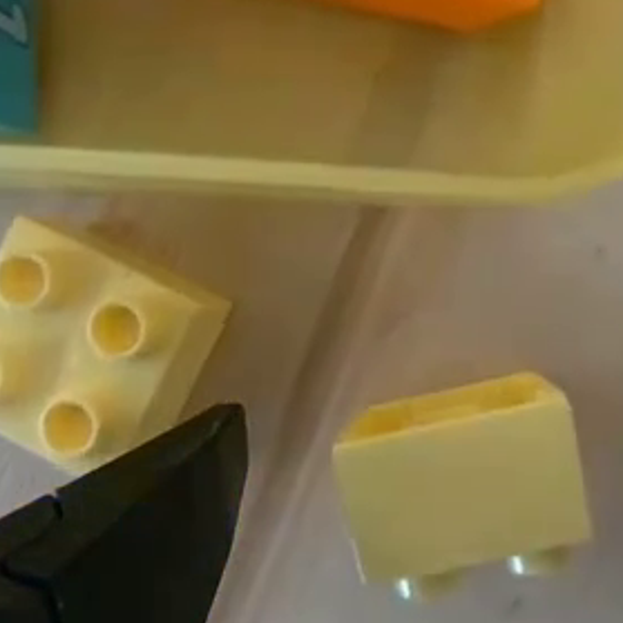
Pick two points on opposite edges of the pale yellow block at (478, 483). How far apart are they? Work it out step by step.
Actual span ≈ 3.2 cm
Edges: (344, 513), (579, 462)
Span in the image = √((579 - 344)² + (513 - 462)²) = 240 px
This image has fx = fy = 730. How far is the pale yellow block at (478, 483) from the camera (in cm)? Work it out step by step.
Depth = focal length · actual span / span in the image = 730 · 3.2 / 240 = 9.7 cm
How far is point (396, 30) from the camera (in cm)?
12.7
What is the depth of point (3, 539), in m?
0.064
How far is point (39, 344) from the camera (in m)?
0.108
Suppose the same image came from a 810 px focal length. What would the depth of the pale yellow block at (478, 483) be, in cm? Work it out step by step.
Depth = focal length · actual span / span in the image = 810 · 3.2 / 240 = 10.8 cm
